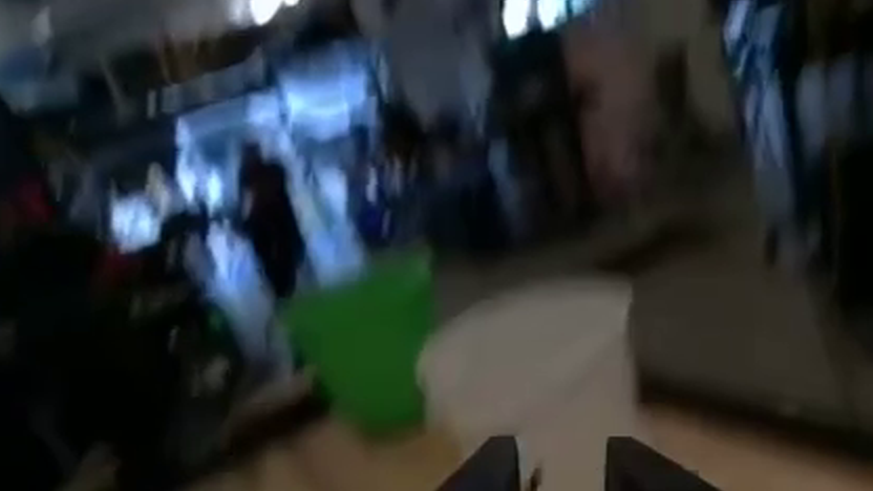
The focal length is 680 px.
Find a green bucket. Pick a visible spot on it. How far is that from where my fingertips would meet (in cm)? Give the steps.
Where the fingertips would meet: pixel (569, 465), depth ≈ 10.9 cm
Green bucket: pixel (359, 324), depth ≈ 59.8 cm
Forward = object depth − fingertip depth = 59.8 − 10.9 = 48.9 cm
Right of the fingertips ≈ -13.6 cm
Down from the fingertips ≈ -4.0 cm
Distance = √(forward² + right² + down²) = √(48.9² + (-13.6)² + (-4.0)²) = 50.9 cm
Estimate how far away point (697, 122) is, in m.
4.662
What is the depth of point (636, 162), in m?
4.841
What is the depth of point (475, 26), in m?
4.643
